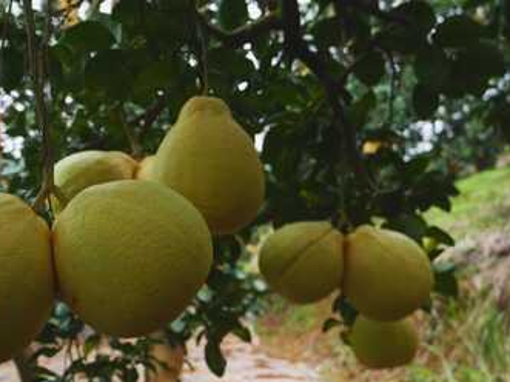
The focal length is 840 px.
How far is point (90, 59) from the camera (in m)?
1.106
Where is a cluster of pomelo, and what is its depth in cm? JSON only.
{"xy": [356, 278], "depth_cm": 129.5}
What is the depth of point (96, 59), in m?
1.101
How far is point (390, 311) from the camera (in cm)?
128.0
